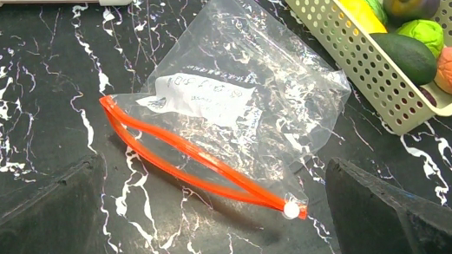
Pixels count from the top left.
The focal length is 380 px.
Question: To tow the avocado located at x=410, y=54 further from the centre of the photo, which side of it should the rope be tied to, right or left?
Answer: right

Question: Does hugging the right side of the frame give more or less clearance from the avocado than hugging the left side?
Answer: less

